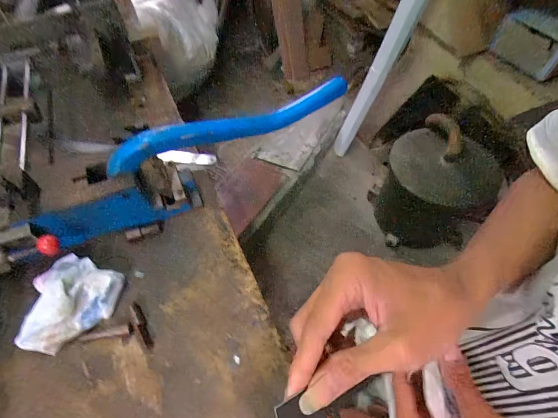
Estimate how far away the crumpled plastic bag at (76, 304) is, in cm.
51.9
